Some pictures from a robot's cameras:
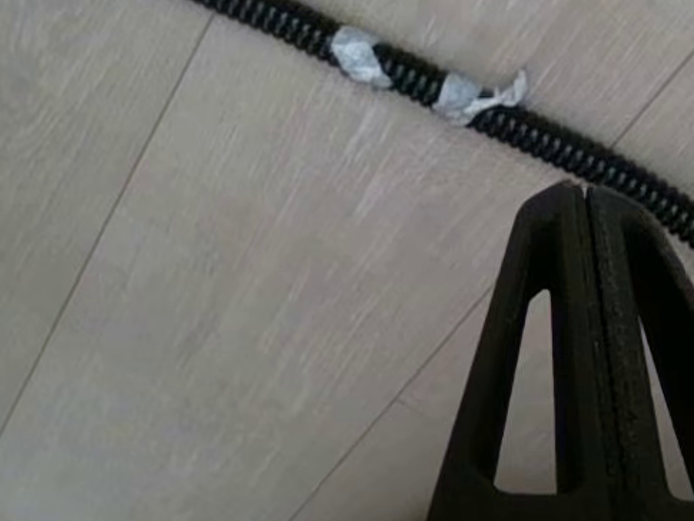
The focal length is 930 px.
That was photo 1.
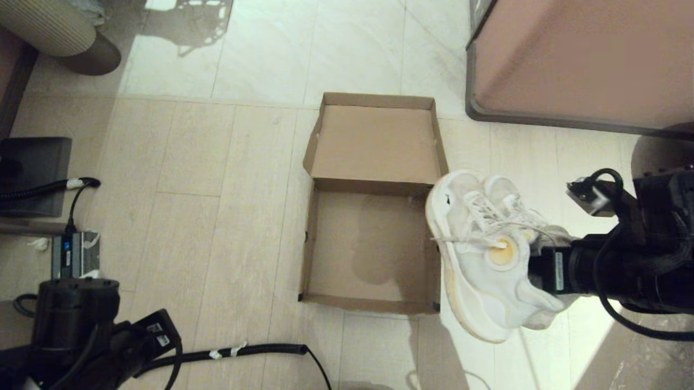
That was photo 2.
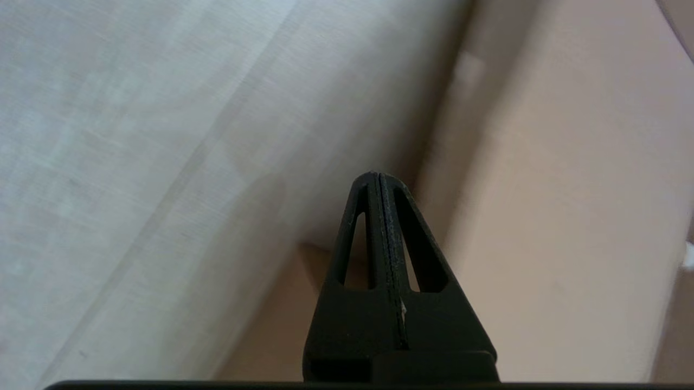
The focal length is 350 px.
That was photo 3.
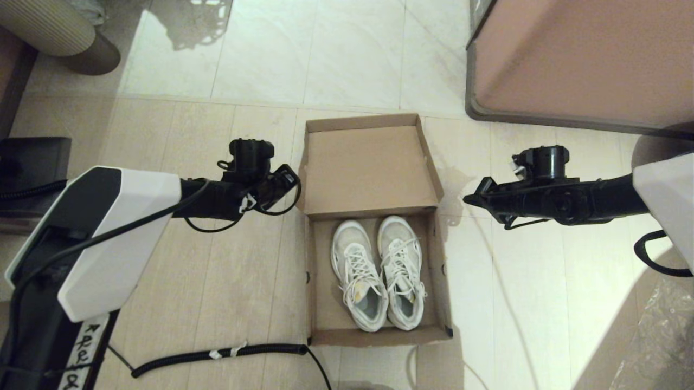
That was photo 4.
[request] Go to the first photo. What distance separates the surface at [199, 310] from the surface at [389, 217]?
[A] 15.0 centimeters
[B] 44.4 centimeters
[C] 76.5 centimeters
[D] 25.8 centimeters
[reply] [A]
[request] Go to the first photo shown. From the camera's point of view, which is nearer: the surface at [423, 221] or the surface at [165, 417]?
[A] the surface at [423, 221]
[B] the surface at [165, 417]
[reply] [A]
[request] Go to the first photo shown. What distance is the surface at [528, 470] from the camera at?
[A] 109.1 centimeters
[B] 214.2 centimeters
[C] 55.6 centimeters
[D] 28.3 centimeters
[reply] [C]
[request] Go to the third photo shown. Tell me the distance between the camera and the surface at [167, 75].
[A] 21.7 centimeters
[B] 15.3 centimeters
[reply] [A]
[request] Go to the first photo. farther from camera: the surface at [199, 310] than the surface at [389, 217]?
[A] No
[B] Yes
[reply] [B]
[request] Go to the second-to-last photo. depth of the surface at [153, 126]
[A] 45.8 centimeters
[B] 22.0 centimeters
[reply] [B]
